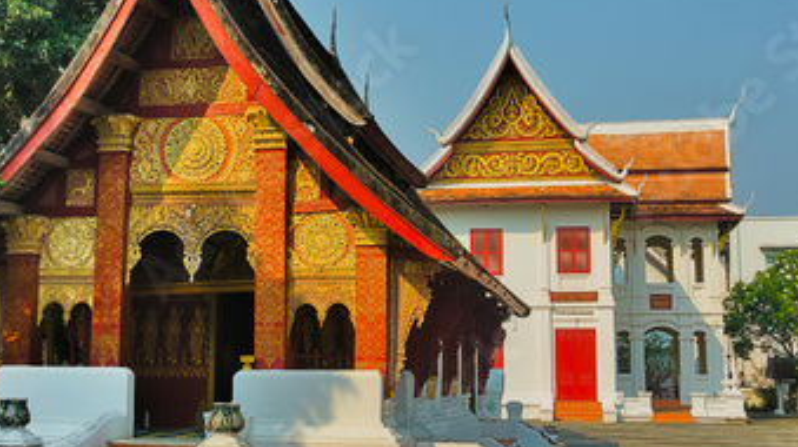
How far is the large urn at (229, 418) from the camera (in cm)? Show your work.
Edge pixels: (209, 421), (245, 421)
True size ~ 35.5 cm
Size in pixels = 245 - 209 = 36 px
Focal length ~ 1040 px
Distance from the camera = focal length * true size / size in pixels = 1040 * 35.5 / 36 = 1025.6 cm
